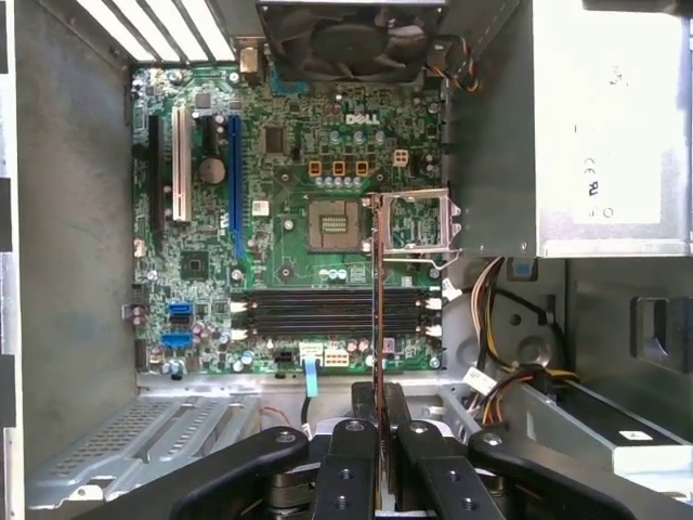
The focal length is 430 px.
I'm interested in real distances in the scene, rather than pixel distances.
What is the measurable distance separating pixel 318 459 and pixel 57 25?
0.293 meters

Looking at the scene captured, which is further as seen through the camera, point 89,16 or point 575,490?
point 89,16

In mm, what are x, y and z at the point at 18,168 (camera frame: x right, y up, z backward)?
(-172, 50, -222)

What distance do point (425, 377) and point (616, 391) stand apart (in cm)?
13.6

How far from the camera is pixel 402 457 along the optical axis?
0.108 m

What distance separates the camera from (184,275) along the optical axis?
338 millimetres

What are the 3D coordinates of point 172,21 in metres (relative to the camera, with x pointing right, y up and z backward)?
(-0.113, 0.158, -0.275)

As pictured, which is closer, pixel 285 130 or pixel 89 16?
pixel 89 16

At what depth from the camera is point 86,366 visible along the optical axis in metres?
0.278

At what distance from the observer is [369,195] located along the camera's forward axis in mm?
339

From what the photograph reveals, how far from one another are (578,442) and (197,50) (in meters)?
0.360

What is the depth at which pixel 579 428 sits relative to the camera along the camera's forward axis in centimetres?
23.2

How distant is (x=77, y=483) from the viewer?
0.695ft

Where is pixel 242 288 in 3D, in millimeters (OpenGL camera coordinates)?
(-83, -19, -340)

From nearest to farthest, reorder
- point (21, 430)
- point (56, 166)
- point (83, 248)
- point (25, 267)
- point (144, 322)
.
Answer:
1. point (21, 430)
2. point (25, 267)
3. point (56, 166)
4. point (83, 248)
5. point (144, 322)

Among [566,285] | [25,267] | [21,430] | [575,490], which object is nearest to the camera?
[575,490]

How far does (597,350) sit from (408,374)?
14.2 centimetres

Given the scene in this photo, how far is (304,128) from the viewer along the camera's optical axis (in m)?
0.339

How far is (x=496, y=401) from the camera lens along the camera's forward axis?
324mm

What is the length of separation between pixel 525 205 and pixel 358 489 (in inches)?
6.75

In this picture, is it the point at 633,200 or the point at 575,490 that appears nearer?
the point at 575,490

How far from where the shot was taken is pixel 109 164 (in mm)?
309

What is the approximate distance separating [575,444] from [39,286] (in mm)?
311
